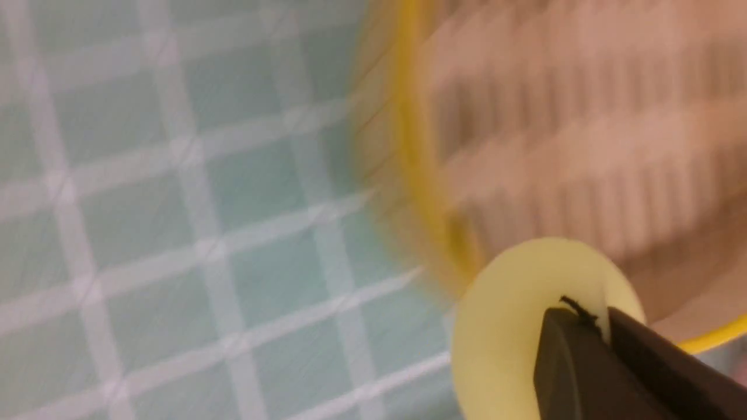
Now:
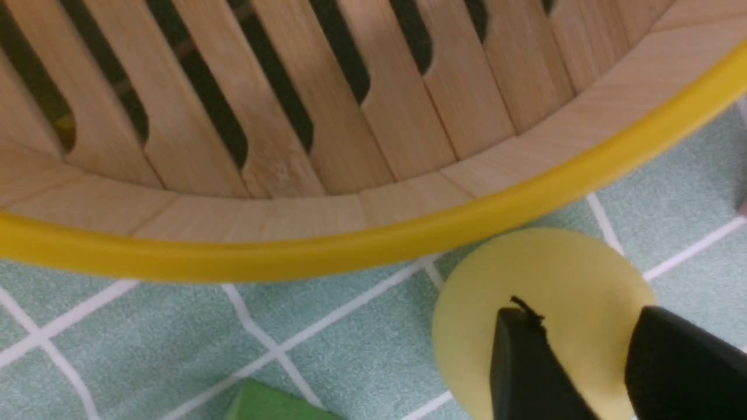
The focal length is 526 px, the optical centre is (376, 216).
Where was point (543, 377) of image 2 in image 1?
on the gripper
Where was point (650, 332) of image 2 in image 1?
on the gripper
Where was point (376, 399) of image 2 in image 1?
out of view
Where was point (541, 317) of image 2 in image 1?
on the gripper
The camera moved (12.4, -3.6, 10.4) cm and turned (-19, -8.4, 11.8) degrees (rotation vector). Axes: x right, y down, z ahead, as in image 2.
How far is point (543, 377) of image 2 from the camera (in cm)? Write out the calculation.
Match in image 1: it moves with the camera, so can't triangulate
Depth ≈ 8.9 cm
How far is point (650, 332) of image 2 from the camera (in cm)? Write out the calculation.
Match in image 1: it moves with the camera, so can't triangulate
Depth ≈ 10.4 cm
